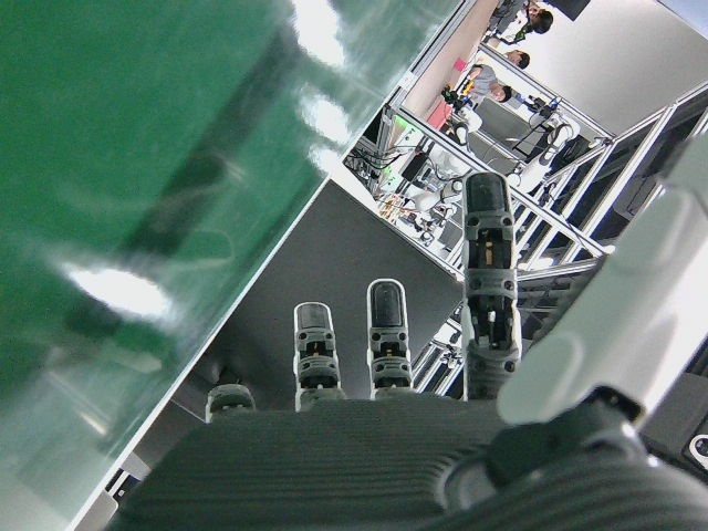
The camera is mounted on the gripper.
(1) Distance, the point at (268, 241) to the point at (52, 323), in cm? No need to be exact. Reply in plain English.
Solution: The point at (52, 323) lies at a distance from the point at (268, 241) of about 12 cm.
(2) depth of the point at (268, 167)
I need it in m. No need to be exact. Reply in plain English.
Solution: The camera is separated from the point at (268, 167) by 0.17 m.
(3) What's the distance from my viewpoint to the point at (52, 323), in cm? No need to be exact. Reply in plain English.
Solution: The distance between the lens and the point at (52, 323) is 12 cm.
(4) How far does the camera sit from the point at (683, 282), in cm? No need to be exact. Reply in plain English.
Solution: Seen from the camera, the point at (683, 282) lies at a depth of 7 cm.
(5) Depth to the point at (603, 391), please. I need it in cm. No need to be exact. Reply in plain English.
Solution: From the lens, the point at (603, 391) is about 7 cm away.
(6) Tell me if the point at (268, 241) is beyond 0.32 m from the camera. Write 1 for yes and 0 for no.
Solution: 0
